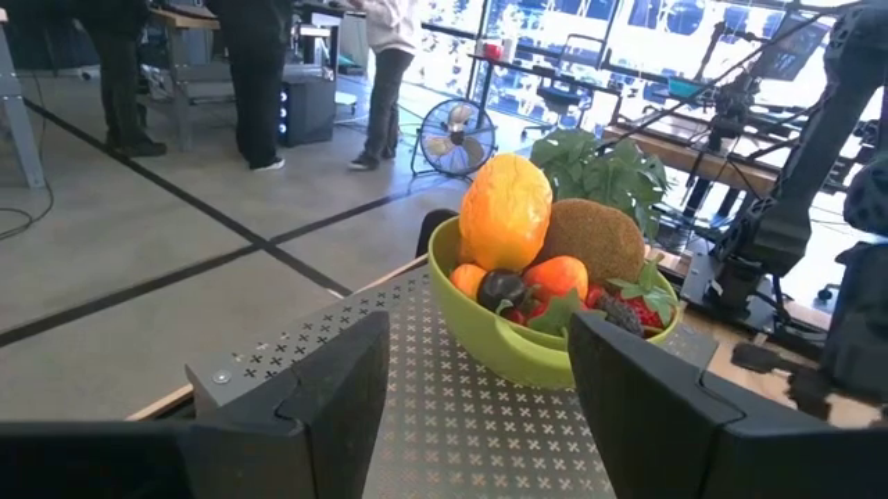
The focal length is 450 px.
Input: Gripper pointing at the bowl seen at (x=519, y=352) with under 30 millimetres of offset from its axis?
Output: No
